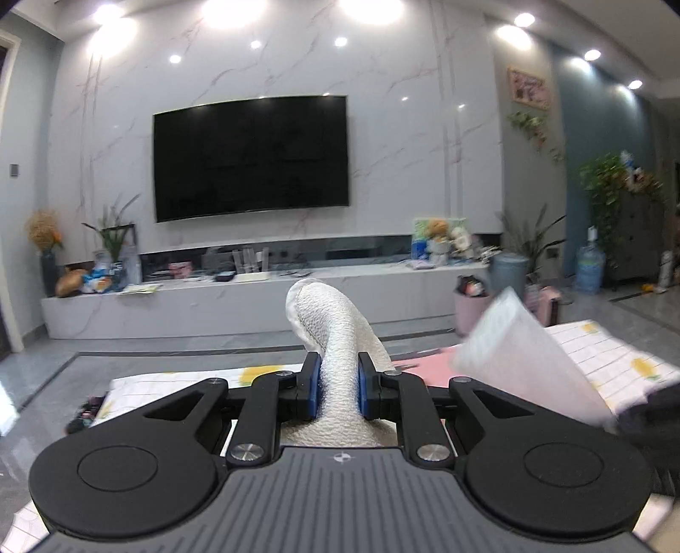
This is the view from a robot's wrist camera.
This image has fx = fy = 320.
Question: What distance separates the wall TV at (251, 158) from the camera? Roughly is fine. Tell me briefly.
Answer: It's 1.6 meters away.

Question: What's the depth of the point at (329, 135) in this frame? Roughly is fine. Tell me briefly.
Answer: About 1.7 meters.

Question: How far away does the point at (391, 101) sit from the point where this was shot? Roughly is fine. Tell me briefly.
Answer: It's roughly 1.7 meters from the lens.

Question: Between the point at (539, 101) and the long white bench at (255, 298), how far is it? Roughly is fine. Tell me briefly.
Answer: Looks like 2.6 meters.

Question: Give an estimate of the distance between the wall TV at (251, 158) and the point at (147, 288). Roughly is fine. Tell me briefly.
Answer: Close to 1.0 meters.

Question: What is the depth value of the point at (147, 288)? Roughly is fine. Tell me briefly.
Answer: Close to 1.6 meters.

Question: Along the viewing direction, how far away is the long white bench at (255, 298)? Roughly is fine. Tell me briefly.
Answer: The long white bench at (255, 298) sits about 1.7 meters away.

